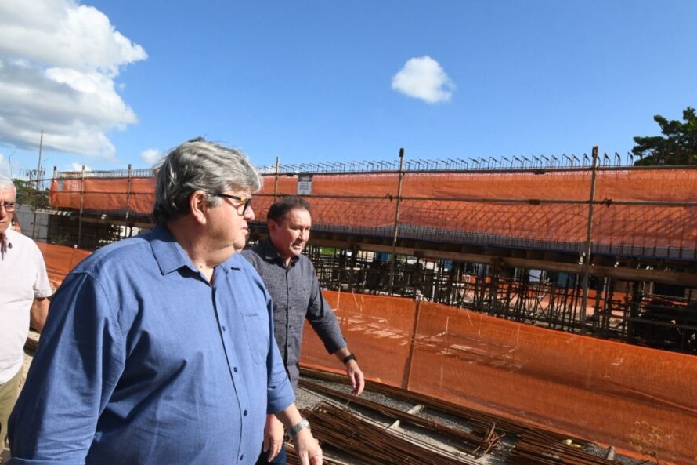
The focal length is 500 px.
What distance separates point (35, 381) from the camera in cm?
124

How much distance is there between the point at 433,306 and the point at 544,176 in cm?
425

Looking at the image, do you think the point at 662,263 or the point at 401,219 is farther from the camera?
the point at 401,219

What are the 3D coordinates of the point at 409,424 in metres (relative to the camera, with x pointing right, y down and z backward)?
(0.67, 2.12, -5.40)

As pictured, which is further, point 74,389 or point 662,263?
point 662,263

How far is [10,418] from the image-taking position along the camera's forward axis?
1234 millimetres

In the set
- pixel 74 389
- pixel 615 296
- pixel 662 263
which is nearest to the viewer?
pixel 74 389

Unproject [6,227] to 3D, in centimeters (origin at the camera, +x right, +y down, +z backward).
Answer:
(-188, -2, -286)

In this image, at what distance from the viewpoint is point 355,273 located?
685 inches

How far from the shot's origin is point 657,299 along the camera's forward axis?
16.0 metres

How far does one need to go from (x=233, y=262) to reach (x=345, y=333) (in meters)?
5.63

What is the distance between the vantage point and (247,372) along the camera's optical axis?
1.58 meters

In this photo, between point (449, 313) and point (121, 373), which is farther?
point (449, 313)

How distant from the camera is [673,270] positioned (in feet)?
27.7

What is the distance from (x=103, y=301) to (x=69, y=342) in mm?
122

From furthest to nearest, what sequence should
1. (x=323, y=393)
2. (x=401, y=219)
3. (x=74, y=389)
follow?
(x=401, y=219) > (x=323, y=393) > (x=74, y=389)

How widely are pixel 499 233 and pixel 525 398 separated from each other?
4.93m

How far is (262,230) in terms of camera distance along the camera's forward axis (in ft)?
53.1

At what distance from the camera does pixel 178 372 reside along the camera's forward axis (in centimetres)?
137

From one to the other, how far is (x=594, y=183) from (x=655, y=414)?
397 cm

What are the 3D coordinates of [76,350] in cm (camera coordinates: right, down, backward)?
(-67, 29, -125)

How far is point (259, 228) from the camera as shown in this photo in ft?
52.9

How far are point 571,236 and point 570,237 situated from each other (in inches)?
1.1
